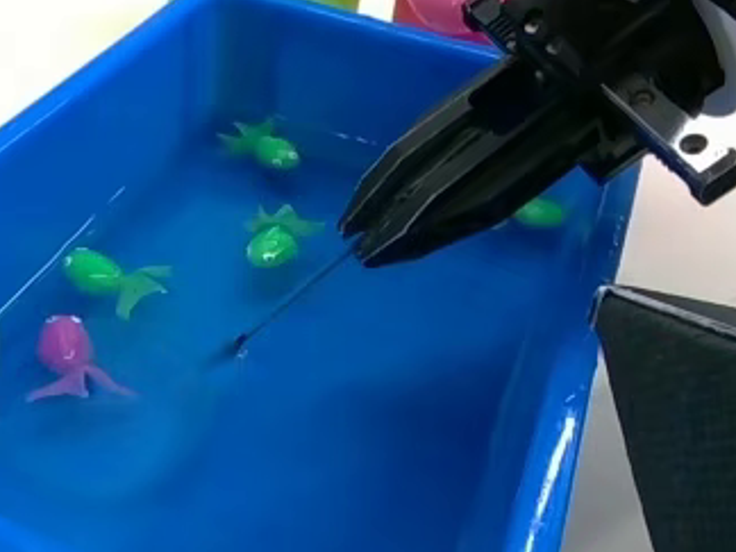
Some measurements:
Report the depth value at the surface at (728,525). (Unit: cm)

7.7cm

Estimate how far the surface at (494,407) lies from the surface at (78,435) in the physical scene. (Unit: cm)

11.8cm

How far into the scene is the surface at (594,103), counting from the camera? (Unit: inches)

9.5in

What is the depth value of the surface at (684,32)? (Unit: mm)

230mm

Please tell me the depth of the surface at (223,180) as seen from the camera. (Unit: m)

0.358m

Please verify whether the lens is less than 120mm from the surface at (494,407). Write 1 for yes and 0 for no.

0

